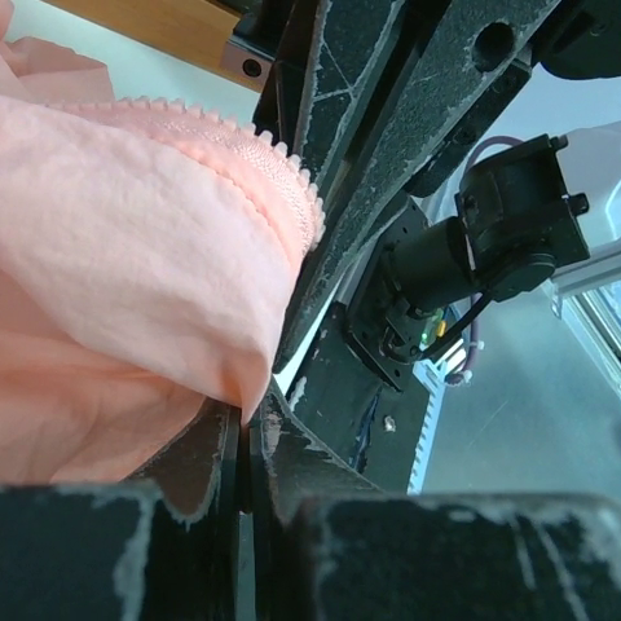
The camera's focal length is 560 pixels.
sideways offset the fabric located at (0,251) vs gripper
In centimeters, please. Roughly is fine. Left by 4 centimeters
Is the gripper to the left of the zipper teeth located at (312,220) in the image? Yes
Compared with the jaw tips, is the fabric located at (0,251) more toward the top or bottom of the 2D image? Top
